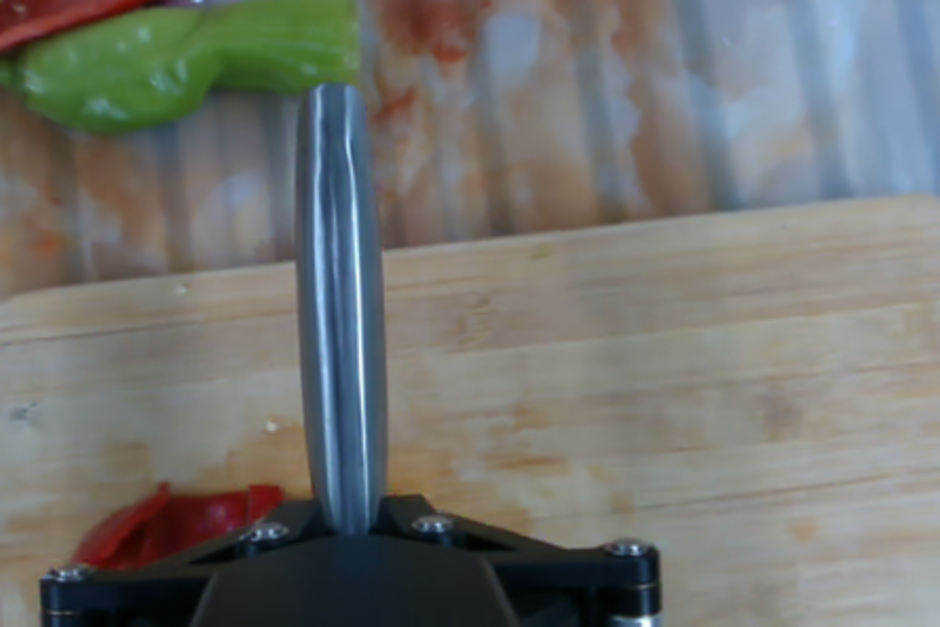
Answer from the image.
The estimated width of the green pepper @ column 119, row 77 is 1.6 inches.
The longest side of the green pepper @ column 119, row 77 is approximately 4.8 inches.
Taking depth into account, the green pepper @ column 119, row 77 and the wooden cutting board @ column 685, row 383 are 8.8 inches apart.
